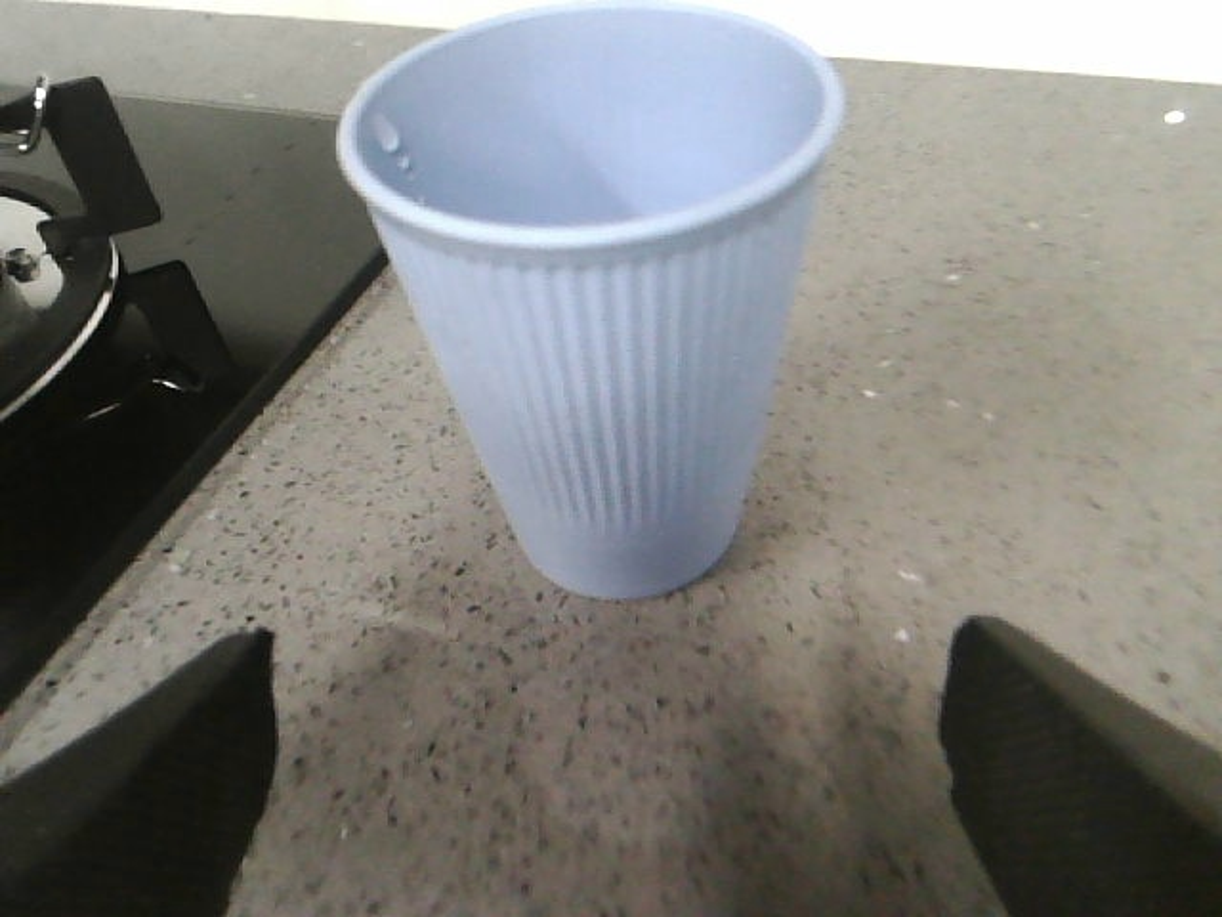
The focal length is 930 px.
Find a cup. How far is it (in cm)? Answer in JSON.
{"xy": [537, 256], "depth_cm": 13.1}
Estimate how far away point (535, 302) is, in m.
0.14
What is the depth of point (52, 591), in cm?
22.0
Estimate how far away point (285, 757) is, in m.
0.11
